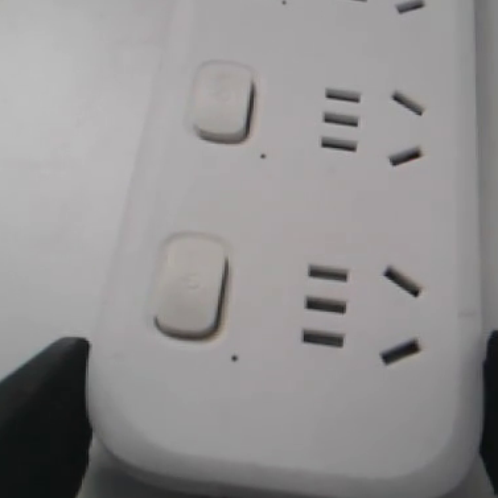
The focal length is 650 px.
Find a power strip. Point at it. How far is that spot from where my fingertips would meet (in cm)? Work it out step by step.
Where the fingertips would meet: pixel (289, 407), depth ≈ 12.0 cm
Power strip: pixel (287, 357), depth ≈ 11.2 cm
Forward = object depth - fingertip depth = 11.2 - 12.0 = -0.8 cm
Right of the fingertips ≈ 0.0 cm
Down from the fingertips ≈ -1.1 cm
Straight-line distance = √(forward² + right² + down²) = √((-0.8)² + 0.0² + (-1.1)²) = 1.4 cm
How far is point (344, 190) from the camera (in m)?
0.13
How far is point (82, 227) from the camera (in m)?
0.15
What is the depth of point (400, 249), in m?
0.12
